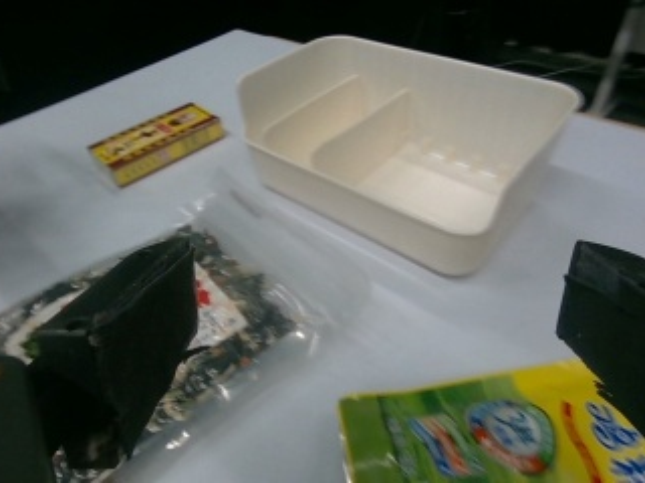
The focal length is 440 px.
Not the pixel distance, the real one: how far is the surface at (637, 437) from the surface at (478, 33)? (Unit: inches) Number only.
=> 71.3
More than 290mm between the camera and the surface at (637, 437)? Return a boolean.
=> false
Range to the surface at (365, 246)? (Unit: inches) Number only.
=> 13.1
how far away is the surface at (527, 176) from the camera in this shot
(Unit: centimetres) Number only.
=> 26.6
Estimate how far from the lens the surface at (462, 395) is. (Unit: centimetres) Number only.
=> 22.5
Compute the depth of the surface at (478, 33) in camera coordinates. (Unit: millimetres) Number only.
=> 1695
